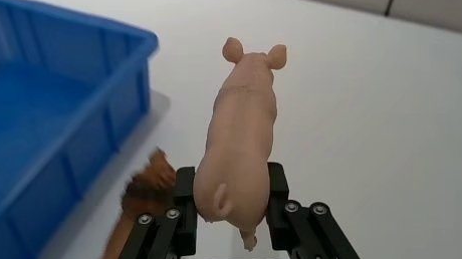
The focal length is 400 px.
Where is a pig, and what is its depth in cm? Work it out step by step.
Location: (232, 175)
Opposite edges: (207, 139), (272, 148)
Span in the image = sqrt((272 - 207)**2 + (148 - 139)**2) = 66 px
Real span ~ 2.7 cm
Distance from the camera = focal length * real span / span in the image = 400 * 2.7 / 66 = 16.4 cm
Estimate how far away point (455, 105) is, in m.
0.369
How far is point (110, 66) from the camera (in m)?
0.347
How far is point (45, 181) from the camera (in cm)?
22.9
